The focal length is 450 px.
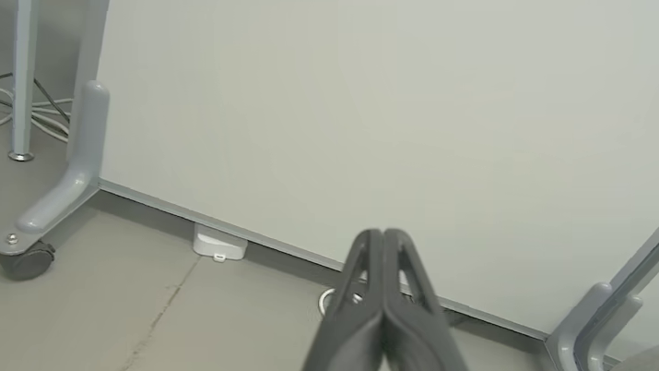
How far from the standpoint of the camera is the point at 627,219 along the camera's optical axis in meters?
0.733

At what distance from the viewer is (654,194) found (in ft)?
2.312

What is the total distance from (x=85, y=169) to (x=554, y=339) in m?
0.939

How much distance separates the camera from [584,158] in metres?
0.693

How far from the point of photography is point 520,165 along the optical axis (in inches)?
28.10

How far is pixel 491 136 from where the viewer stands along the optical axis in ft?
2.291

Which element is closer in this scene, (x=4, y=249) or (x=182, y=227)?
(x=4, y=249)

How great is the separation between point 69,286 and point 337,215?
0.422 m

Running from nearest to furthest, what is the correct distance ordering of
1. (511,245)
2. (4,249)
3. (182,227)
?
(4,249) < (511,245) < (182,227)

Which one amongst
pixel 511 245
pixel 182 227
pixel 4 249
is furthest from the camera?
pixel 182 227

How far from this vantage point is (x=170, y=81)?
0.728 metres

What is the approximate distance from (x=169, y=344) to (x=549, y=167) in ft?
2.155

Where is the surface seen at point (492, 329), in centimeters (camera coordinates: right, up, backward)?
(36.8, -32.6, -95.3)

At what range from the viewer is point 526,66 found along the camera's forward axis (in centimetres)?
64.2

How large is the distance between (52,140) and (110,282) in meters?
0.423

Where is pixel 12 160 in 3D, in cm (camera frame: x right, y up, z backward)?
(-58.2, 4.5, -90.8)

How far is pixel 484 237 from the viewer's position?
78.6cm

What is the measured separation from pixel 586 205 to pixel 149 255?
0.767 m

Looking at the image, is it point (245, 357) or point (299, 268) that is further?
point (299, 268)

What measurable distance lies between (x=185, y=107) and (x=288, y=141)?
6.50 inches

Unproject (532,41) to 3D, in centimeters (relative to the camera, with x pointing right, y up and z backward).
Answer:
(29.5, 21.1, -62.6)

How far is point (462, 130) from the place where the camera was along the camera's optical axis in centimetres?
70.0

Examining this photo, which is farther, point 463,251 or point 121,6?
point 463,251
